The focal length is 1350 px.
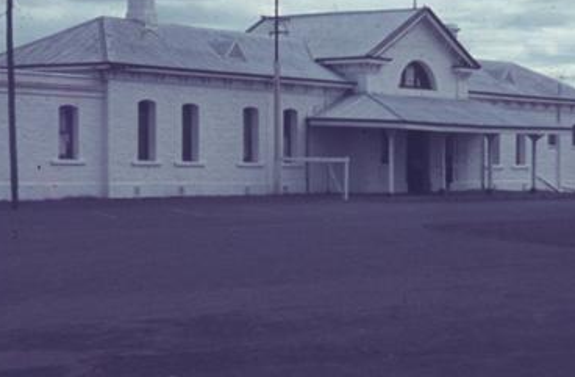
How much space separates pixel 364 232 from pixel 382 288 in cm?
973

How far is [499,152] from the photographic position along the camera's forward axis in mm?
57573

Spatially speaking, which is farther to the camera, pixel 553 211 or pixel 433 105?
pixel 433 105

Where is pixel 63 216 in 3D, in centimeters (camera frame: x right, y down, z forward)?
(-511, 64, 3110)

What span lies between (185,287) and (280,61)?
30.9 metres

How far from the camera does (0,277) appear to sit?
61.4ft

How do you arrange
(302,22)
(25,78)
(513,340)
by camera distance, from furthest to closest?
1. (302,22)
2. (25,78)
3. (513,340)

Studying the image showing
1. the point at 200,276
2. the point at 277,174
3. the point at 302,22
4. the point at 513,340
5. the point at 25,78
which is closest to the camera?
the point at 513,340

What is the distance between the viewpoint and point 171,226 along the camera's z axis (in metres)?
28.9

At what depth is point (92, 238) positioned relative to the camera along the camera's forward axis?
82.5 feet

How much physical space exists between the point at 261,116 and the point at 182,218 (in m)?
14.9

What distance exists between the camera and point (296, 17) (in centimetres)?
5533

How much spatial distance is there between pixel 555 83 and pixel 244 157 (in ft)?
76.5

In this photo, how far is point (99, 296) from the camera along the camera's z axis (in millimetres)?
17057

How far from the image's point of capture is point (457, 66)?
5430cm

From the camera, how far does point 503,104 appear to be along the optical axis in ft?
194

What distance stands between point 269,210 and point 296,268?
1484 cm

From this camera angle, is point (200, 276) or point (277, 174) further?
point (277, 174)

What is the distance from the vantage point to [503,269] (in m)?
21.6

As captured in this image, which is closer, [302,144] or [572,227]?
[572,227]

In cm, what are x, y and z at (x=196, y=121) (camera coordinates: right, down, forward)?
(-295, -217, 4387)

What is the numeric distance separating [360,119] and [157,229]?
1939cm

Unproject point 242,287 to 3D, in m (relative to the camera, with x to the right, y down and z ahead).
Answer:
(-0.61, 1.34, 18.50)
